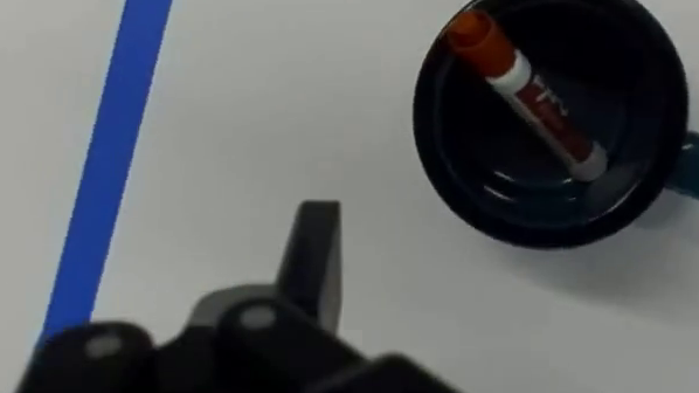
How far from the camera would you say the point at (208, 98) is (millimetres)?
432 millimeters.
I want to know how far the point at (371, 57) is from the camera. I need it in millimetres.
414 millimeters.
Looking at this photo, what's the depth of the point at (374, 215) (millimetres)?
425 millimeters.
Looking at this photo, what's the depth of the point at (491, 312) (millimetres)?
421 millimeters.
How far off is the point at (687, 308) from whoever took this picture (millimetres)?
403 millimeters.
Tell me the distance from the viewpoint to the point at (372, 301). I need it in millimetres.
431 millimeters.
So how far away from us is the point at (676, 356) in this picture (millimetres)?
407 millimeters.
